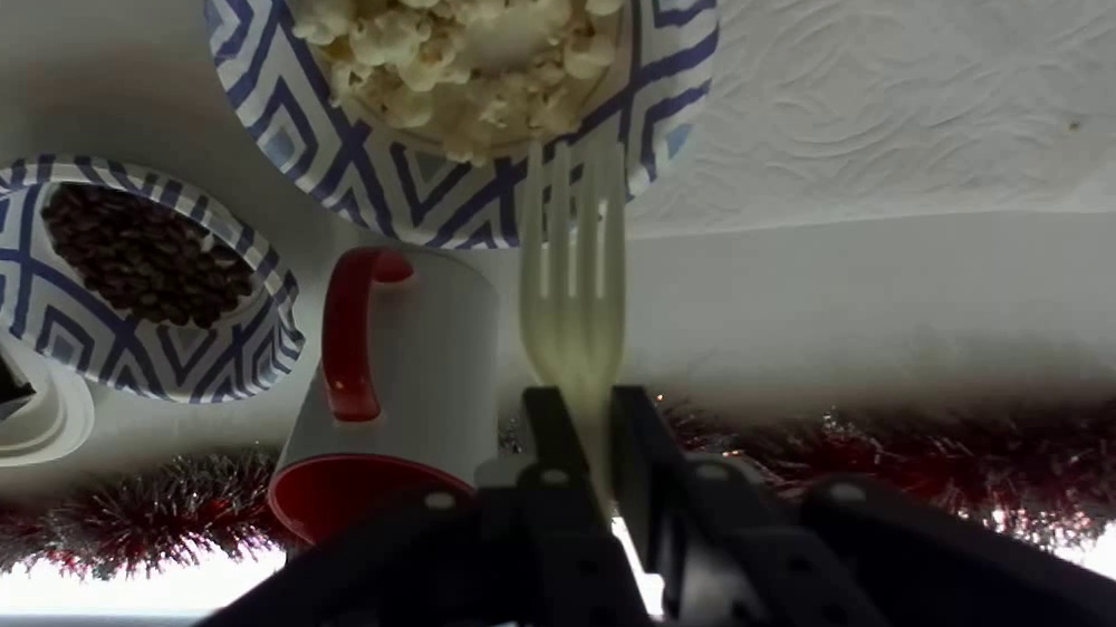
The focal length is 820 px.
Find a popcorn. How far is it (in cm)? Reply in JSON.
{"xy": [405, 37], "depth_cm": 25.3}
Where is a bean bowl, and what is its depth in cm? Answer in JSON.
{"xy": [70, 321], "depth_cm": 38.9}
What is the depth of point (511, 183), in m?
0.29
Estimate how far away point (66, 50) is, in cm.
29.8
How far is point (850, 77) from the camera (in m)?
0.27
